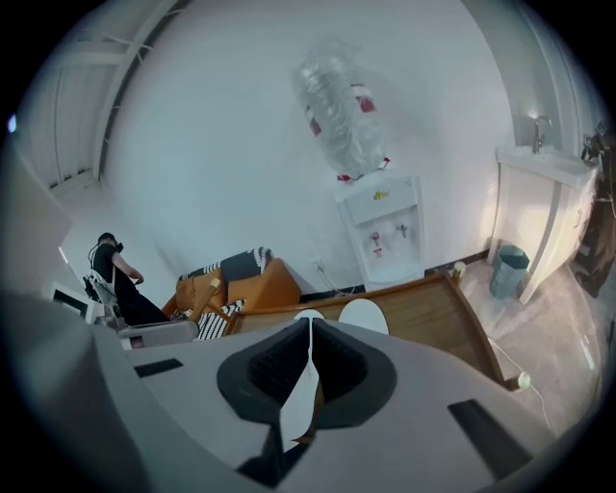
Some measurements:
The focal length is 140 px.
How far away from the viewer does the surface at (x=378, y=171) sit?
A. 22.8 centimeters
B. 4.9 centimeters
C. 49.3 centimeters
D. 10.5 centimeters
C. 49.3 centimeters
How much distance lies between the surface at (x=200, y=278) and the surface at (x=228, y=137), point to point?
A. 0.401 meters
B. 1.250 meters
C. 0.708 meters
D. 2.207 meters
B. 1.250 meters
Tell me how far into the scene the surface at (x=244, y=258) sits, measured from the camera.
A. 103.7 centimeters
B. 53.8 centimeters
A. 103.7 centimeters
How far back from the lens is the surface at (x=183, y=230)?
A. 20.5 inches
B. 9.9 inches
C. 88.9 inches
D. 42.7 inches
D. 42.7 inches
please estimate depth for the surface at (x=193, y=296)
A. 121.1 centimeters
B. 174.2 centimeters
A. 121.1 centimeters
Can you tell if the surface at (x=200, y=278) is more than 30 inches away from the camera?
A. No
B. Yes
B. Yes
